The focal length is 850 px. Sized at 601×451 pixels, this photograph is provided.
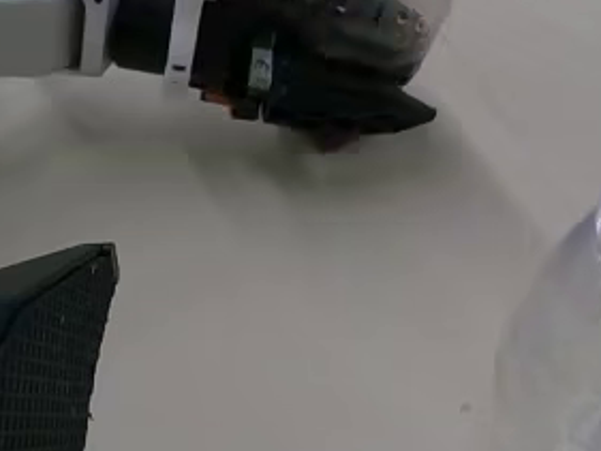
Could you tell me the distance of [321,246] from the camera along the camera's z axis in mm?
393

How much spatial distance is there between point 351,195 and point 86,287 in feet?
1.06

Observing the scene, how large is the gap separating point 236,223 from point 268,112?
2.20 inches

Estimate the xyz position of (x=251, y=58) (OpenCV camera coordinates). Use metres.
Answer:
(-0.021, -0.071, 0.358)

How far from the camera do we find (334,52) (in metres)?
0.37

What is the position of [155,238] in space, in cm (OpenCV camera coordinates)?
(-6.7, 0.6, 38.9)

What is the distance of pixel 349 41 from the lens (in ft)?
1.20

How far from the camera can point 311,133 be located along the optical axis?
17.19 inches

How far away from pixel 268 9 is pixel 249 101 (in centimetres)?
4.3

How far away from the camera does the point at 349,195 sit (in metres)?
0.41

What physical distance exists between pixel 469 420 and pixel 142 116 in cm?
22.2

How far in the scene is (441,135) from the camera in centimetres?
44.3

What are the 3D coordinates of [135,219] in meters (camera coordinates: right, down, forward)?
(-0.077, -0.003, 0.395)

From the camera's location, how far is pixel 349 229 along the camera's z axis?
400 mm

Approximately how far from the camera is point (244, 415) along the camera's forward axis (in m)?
0.34

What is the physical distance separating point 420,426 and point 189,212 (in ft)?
0.48

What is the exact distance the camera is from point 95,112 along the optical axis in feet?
1.43

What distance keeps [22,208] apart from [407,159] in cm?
18.9
